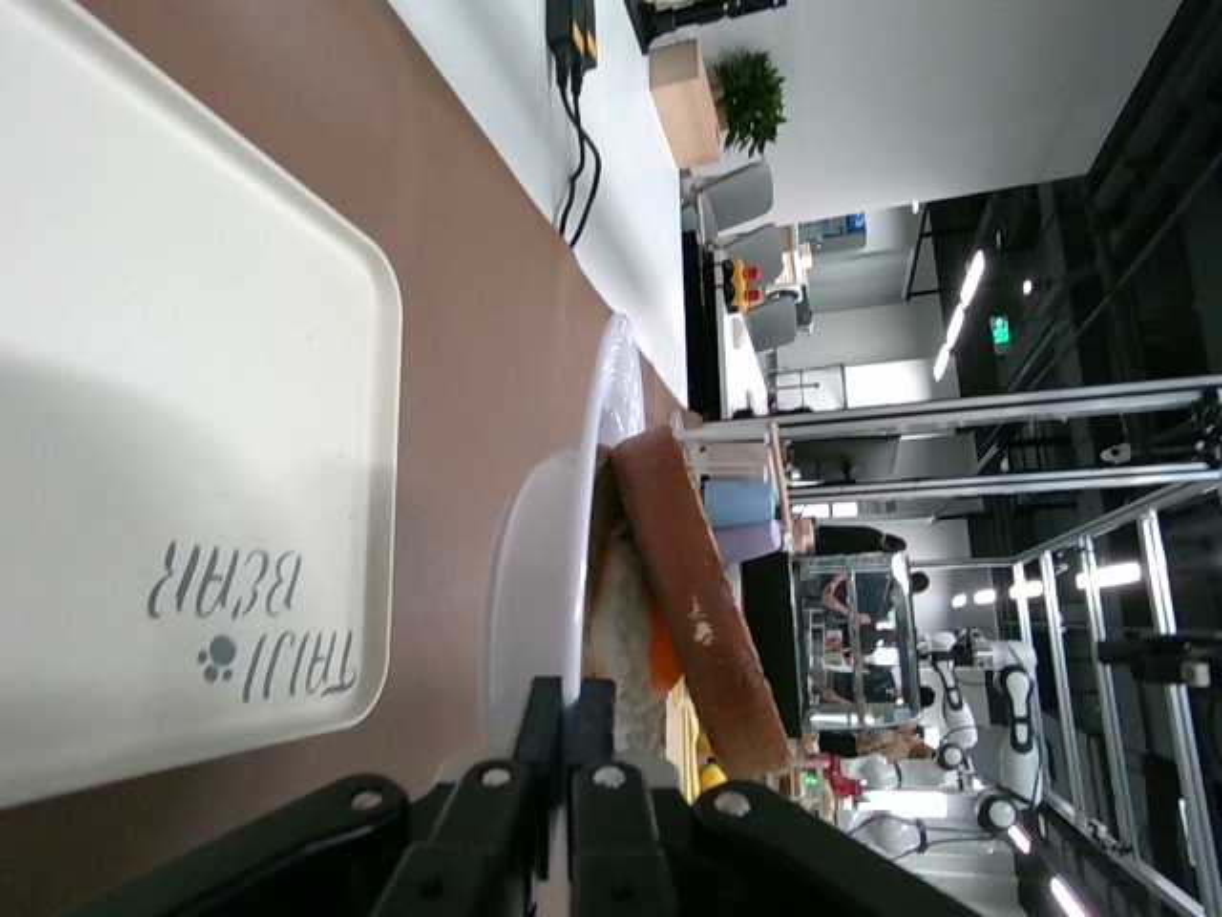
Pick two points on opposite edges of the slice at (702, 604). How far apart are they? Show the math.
Physical size ~ 1.6 cm
Edge pixels: (667, 617), (730, 595)
Size in the image = sqrt((730 - 667)**2 + (617 - 595)**2) = 67 px
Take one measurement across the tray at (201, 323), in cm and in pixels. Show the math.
Physical size ~ 26.9 cm
Edge pixels: (200, 106), (200, 759)
Size in the image = 759 - 106 = 653 px
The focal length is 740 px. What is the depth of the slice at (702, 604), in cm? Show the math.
Distance from the camera = focal length * physical size / size in the image = 740 * 1.6 / 67 = 17.7 cm
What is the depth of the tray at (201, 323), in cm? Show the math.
Distance from the camera = focal length * physical size / size in the image = 740 * 26.9 / 653 = 30.5 cm
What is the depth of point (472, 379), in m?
0.558
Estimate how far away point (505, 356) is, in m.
0.616
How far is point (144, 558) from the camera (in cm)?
27.8
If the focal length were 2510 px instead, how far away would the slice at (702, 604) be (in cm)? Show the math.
Distance from the camera = focal length * physical size / size in the image = 2510 * 1.6 / 67 = 59.9 cm
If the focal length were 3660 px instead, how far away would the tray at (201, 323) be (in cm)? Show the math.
Distance from the camera = focal length * physical size / size in the image = 3660 * 26.9 / 653 = 150.8 cm
